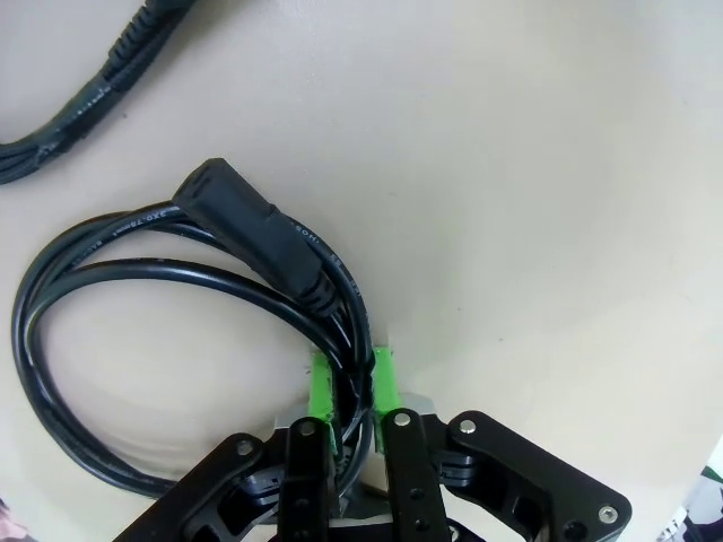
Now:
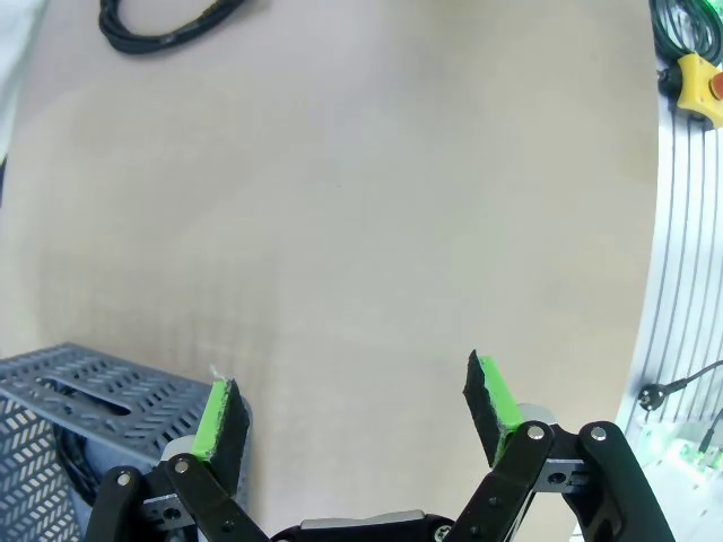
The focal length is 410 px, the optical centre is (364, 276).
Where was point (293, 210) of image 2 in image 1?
[434, 394]
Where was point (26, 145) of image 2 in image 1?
out of view
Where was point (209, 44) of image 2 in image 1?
[150, 114]
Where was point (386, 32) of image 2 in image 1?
[547, 32]
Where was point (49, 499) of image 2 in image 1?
out of view
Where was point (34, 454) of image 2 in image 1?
out of view
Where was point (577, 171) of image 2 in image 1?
out of view
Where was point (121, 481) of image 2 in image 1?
on the gripper
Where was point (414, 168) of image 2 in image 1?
[603, 286]
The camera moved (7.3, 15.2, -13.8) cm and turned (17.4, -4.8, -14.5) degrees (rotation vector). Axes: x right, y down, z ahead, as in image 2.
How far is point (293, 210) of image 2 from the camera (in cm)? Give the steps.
In image 1: (434, 394)
Lens distortion: small
Without the rotation = (434, 394) rotated by (-17.4, 4.8, 14.5) degrees = (429, 571)
Shift in y = 571 - 210 = 361 px
Pixels from centre = 571 - 276 = 295 px
Depth = (focal length × move down - pixels from centre × move ahead) / shift = (410 × 15.2 - 295 × (-13.8)) / 361 = (6232 - (-4071)) / 361 = 10303 / 361 = 28.5 cm
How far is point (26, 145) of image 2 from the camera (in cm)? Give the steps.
In image 1: out of view, so can't triangulate
Depth by eye ≈ 28.1 cm
